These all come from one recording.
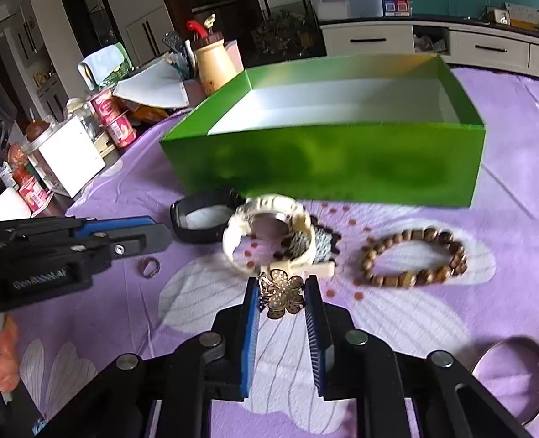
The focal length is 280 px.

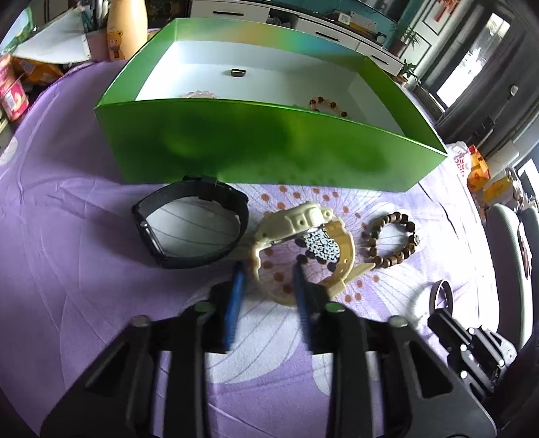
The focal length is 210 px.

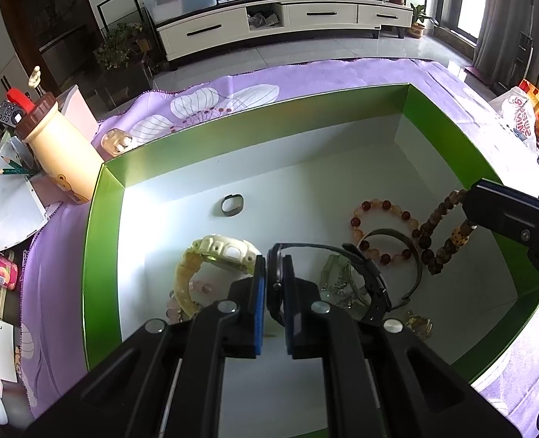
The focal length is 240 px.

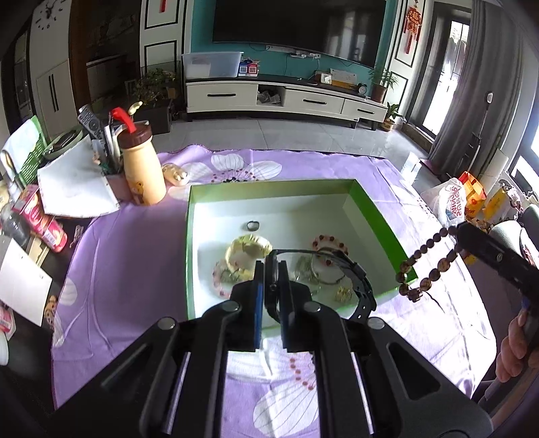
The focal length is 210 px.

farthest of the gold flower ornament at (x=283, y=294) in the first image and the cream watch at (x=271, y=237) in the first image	The cream watch.
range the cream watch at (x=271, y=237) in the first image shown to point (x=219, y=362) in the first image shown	0.16 m.
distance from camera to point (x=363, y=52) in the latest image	1.54 m.
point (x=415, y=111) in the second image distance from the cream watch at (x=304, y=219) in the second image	0.20 m.
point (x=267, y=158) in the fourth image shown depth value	0.49 m.
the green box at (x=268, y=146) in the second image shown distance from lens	0.12 m.
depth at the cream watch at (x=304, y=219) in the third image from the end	0.11 m.
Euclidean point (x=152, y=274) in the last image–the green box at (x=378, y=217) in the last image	0.35 m.
